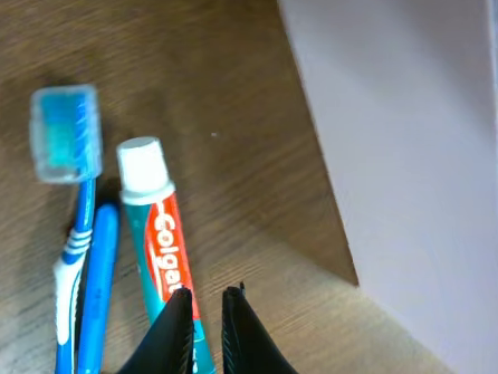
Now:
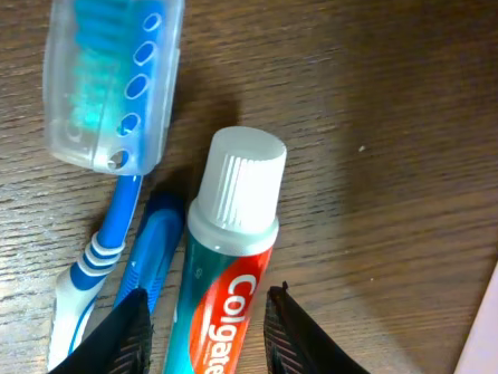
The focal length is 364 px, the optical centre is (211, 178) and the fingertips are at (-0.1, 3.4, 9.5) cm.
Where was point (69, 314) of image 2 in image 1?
[66, 281]
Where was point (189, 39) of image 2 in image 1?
[100, 106]
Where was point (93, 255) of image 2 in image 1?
[73, 240]
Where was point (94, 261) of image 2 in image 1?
[75, 244]
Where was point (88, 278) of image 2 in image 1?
[74, 256]
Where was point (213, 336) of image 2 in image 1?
[162, 266]
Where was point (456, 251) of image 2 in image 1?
[304, 179]
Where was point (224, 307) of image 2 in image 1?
[159, 241]
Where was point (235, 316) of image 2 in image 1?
[170, 247]
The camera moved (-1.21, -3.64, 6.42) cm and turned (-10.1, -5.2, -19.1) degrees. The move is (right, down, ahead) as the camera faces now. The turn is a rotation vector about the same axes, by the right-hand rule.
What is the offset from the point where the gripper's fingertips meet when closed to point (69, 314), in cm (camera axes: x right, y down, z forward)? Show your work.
Same point in image 1: (66, 281)
Lens distortion: small
Without the rotation = (66, 281) rotated by (10.1, 5.2, 19.1) degrees = (91, 169)
Parallax in y = 169 − 314 = -145 px
Pixels from centre = 169 − 178 = -9 px
Depth = (focal length × move down − pixels from centre × move ahead) ÷ parallax = (364 × (-3.64) − (-9) × 6.42) ÷ (-145) = (-1324.96 − (-57.78)) ÷ (-145) = -1267.18 ÷ (-145) = 8.7 cm
Right of the camera = (x − centre x) × depth ÷ focal length = (69 − 211) × 8.7 ÷ 364 = -3.4 cm
Down from the camera = (y − centre y) × depth ÷ focal length = (314 − 178) × 8.7 ÷ 364 = 3.3 cm
Offset = (right, down, depth) − fingertips = (-3.4, 3.3, 8.7) − (-0.1, 3.4, 9.5) = (-3.3, -0.1, -0.8) cm
Between the fingers? maybe
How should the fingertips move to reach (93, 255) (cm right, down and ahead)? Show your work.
Same point in image 1: (73, 240)
Lens distortion: small
Without the rotation = (73, 240) rotated by (10.1, 5.2, 19.1) degrees = (108, 134)
Parallax in y = 134 − 255 = -121 px
Pixels from centre = 134 − 178 = -44 px
Depth = (focal length × move down − pixels from centre × move ahead) ÷ parallax = (364 × (-3.64) − (-44) × 6.42) ÷ (-121) = (-1324.96 − (-282.48)) ÷ (-121) = -1042.48 ÷ (-121) = 8.6 cm
Right of the camera = (x − centre x) × depth ÷ focal length = (93 − 211) × 8.6 ÷ 364 = -2.8 cm
Down from the camera = (y − centre y) × depth ÷ focal length = (255 − 178) × 8.6 ÷ 364 = 1.8 cm
Offset = (right, down, depth) − fingertips = (-2.8, 1.8, 8.6) − (-0.1, 3.4, 9.5) = (-2.7, -1.6, -0.9) cm
Between the fingers? maybe
